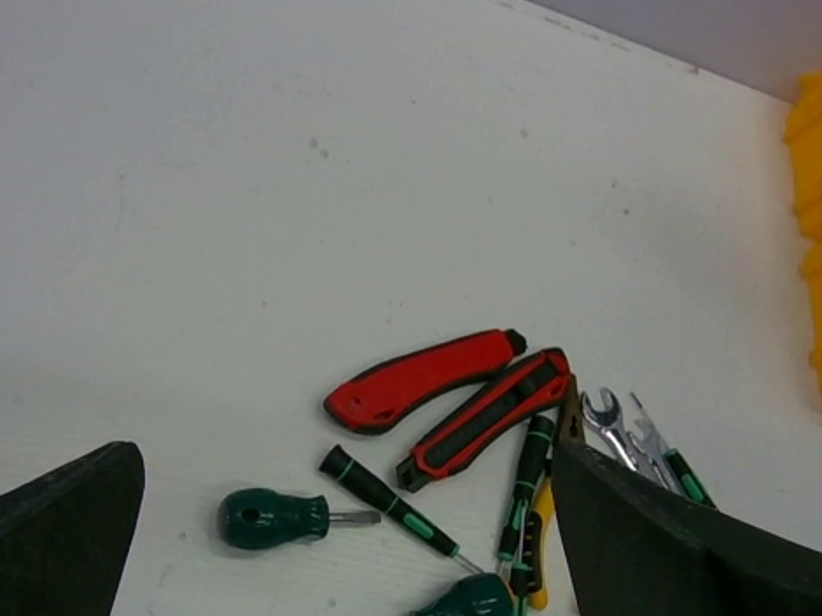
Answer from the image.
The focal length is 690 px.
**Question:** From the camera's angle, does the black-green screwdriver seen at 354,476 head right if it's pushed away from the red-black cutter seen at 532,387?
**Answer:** no

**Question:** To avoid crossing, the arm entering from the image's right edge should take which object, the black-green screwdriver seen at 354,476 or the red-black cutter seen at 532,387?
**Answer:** the red-black cutter

